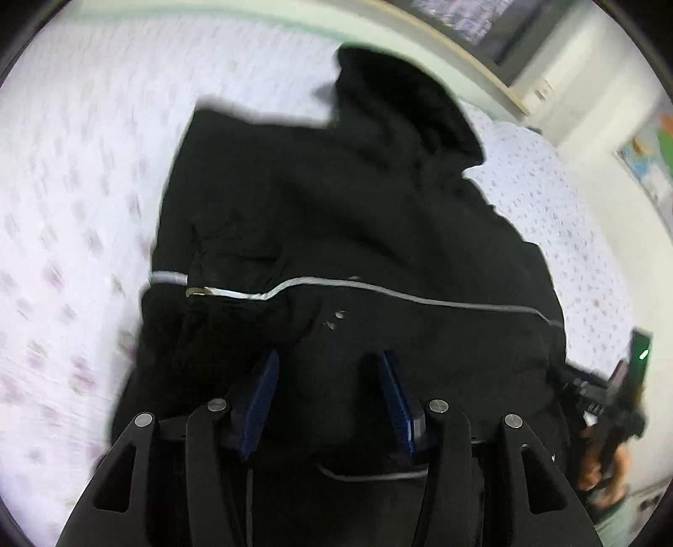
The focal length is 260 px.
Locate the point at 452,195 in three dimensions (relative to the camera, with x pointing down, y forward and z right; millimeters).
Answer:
(-95, 241, 127)

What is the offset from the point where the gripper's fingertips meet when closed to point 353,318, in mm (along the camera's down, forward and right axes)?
(-17, 12, 13)

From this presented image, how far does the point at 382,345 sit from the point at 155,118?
0.277 meters

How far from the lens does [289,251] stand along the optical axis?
0.151 meters

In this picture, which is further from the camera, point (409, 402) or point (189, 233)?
point (189, 233)

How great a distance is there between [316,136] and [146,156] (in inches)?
5.81

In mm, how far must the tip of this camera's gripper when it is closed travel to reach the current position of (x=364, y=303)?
37

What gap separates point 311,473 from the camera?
9.9cm

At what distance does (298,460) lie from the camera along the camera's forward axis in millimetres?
103

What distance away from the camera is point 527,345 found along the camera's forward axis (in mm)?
175

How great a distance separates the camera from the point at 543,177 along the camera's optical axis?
19.41 inches

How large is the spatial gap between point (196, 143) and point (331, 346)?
17.3cm

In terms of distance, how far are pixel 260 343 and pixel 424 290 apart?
0.365ft

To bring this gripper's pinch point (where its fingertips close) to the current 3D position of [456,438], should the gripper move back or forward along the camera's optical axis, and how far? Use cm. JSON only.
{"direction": "back", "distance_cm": 7.1}

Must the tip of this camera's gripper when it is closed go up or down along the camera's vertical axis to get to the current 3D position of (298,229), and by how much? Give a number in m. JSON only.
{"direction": "up", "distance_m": 0.070}

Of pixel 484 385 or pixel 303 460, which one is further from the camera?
pixel 484 385

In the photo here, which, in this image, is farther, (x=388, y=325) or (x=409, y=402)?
(x=388, y=325)

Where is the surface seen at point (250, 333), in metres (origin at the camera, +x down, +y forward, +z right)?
(0.023, 0.124, -0.040)

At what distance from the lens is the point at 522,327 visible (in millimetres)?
185

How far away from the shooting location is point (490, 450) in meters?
0.059

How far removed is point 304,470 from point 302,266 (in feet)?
0.359

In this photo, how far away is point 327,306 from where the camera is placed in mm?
142

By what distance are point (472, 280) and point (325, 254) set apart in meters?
0.119

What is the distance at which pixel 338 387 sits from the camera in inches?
4.87

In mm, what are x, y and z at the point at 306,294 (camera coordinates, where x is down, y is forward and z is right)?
(5, 141, -13)
